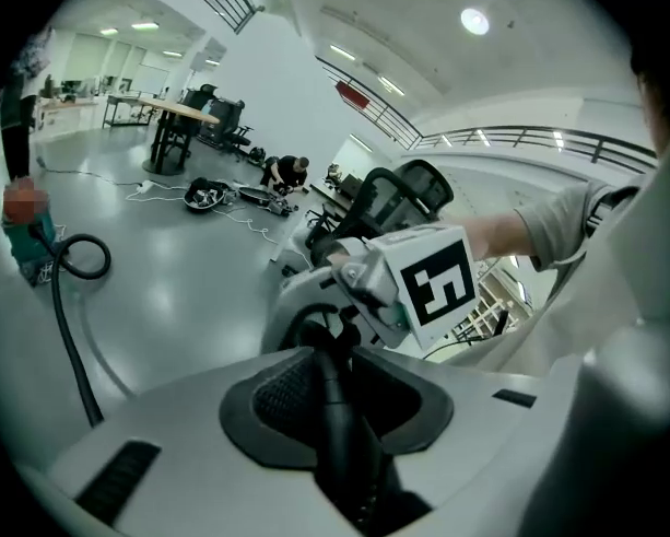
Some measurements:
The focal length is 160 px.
Find the distance between the spot at pixel (213,193) and the camera. (in centimeters)
137.1 centimeters.

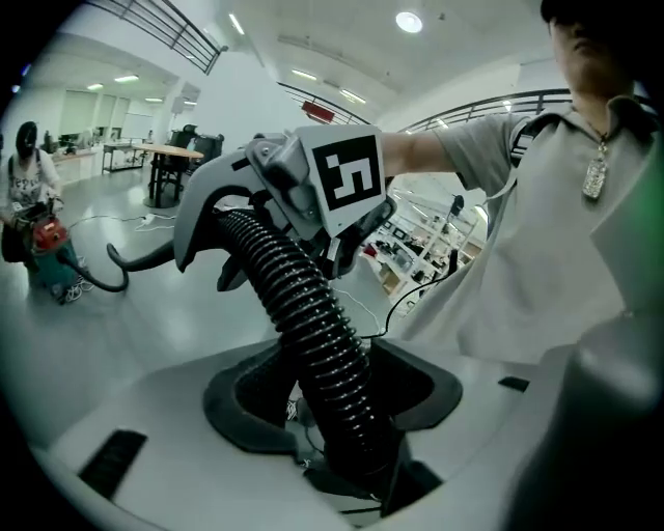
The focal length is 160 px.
Find the distance between the spot at pixel (231,135) and the camera. (in centimeters)
304.9 centimeters.

